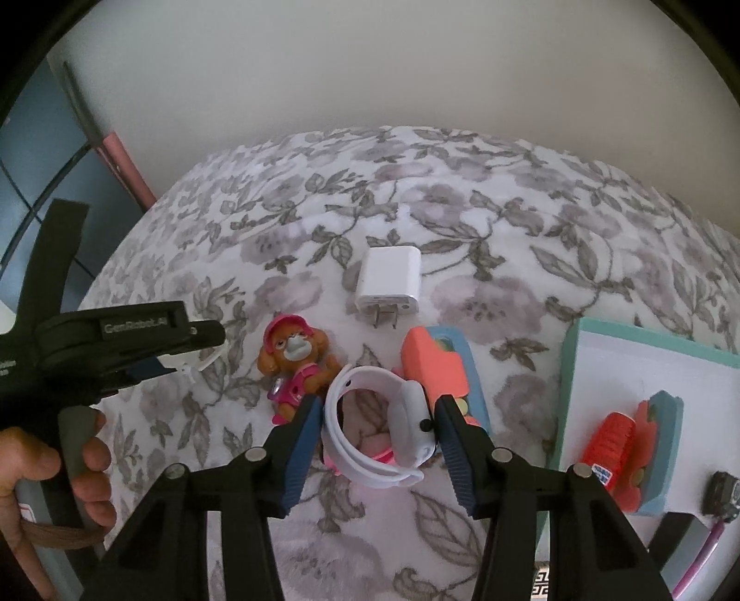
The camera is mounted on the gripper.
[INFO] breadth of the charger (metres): 0.040
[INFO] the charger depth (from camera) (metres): 0.178
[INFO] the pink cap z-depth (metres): 0.170
